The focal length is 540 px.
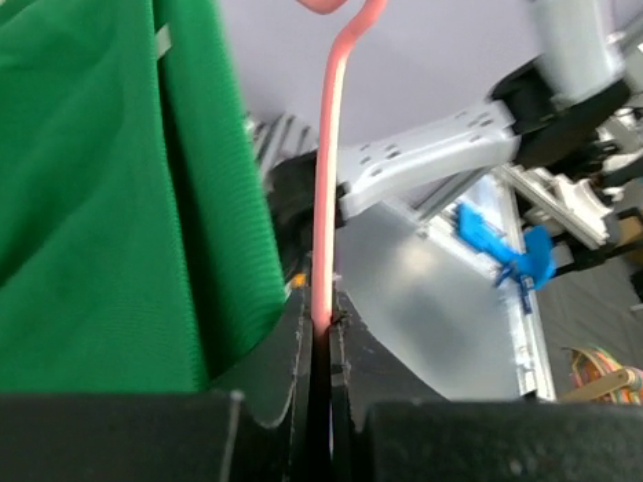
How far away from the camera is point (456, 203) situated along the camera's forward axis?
1.071 meters

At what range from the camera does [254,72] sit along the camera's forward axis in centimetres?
83.3

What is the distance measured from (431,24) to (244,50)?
28.1 cm

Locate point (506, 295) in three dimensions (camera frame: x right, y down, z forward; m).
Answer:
(0.335, 0.099, 0.970)

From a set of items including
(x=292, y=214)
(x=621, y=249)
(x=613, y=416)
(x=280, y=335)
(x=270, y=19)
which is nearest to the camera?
(x=613, y=416)

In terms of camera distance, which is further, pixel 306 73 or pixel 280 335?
pixel 306 73

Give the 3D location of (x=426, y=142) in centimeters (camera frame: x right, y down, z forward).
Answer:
(10.9, -10.2, 55.3)

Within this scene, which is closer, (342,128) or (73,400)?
(73,400)

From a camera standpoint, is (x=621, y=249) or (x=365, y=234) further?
(x=621, y=249)

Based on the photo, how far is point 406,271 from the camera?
32.60 inches

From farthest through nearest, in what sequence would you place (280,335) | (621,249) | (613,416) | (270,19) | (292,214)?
(621,249)
(270,19)
(292,214)
(280,335)
(613,416)

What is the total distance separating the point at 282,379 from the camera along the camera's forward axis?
8.3 centimetres

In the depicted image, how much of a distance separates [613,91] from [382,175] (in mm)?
244

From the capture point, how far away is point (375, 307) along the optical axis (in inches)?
28.75

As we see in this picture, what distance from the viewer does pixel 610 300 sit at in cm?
362.7

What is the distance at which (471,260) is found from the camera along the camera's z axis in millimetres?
975

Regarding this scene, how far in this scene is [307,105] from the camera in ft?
2.820

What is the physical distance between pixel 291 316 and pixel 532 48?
0.761 m

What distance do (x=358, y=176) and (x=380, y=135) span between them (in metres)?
0.357

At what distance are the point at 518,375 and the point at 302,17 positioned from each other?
0.641 metres

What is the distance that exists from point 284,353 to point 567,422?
0.067 meters

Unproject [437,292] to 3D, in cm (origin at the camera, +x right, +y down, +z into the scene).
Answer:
(18.2, 8.1, 84.5)

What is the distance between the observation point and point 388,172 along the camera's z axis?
0.544 m
